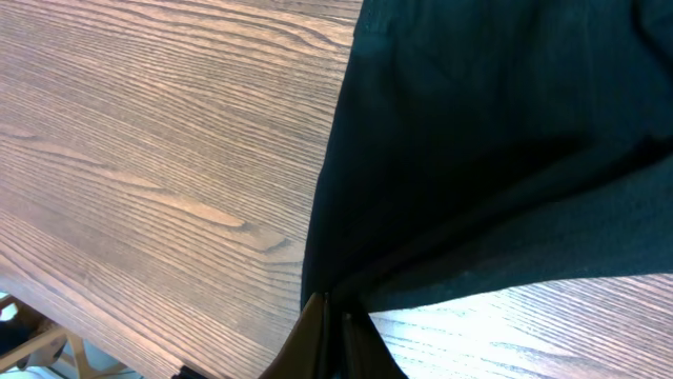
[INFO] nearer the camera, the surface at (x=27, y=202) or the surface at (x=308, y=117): surface at (x=308, y=117)
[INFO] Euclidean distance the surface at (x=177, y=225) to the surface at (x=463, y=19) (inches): 11.2
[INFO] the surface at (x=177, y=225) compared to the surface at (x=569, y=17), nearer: surface at (x=569, y=17)
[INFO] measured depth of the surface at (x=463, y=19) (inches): 7.3
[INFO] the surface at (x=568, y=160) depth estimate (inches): 7.3
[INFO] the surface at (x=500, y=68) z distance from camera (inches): 7.4
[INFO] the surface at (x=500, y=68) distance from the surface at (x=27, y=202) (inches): 20.1
